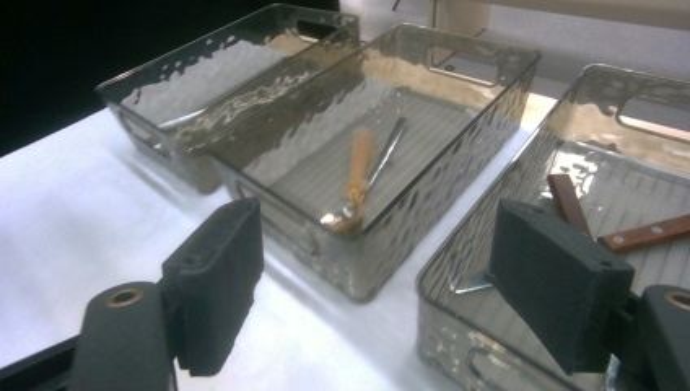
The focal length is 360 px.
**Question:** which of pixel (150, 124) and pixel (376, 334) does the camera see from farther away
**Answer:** pixel (150, 124)

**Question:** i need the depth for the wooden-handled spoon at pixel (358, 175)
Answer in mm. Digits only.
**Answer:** 315

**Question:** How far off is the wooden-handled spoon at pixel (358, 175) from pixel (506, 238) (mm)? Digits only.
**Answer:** 226

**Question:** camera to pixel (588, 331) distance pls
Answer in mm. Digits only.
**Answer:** 71

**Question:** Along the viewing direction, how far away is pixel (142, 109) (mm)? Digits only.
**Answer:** 402

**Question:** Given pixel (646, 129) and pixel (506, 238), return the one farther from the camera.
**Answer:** pixel (646, 129)

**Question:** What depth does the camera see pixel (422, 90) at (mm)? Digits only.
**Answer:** 418

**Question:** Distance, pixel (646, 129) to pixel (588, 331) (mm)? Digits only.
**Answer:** 303

